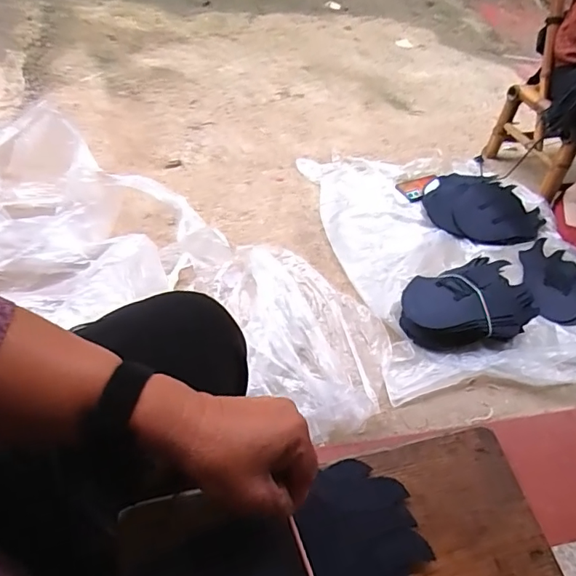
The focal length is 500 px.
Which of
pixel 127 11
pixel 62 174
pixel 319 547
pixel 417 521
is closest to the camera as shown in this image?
pixel 319 547

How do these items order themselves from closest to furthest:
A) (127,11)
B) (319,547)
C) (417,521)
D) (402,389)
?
1. (319,547)
2. (417,521)
3. (402,389)
4. (127,11)

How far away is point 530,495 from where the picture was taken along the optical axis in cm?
85.0

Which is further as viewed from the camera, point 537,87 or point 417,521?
point 537,87

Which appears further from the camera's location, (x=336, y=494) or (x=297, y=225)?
(x=297, y=225)

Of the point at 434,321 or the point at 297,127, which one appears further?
the point at 297,127

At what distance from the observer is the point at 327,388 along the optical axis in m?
0.865

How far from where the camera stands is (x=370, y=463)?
0.425 metres

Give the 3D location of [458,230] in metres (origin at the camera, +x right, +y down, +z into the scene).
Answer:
(0.445, -0.151, 1.298)

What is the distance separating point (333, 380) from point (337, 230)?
1.617 ft

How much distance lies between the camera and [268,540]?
37.1cm

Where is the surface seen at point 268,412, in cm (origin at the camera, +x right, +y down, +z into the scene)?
(-1.4, 8.4, 33.7)

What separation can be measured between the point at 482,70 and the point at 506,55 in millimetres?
339

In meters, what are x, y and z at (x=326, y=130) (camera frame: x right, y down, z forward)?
(0.118, -0.487, 1.539)

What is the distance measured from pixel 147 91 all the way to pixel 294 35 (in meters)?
0.636

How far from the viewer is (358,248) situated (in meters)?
1.220

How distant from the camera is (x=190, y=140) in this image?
1.433 metres

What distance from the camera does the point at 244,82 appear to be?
67.29 inches

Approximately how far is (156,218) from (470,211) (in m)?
0.818

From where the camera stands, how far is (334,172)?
1.406 metres

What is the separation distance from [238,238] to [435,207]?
0.543m

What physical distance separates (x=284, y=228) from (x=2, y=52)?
4.069 feet

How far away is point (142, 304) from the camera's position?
1.633 feet
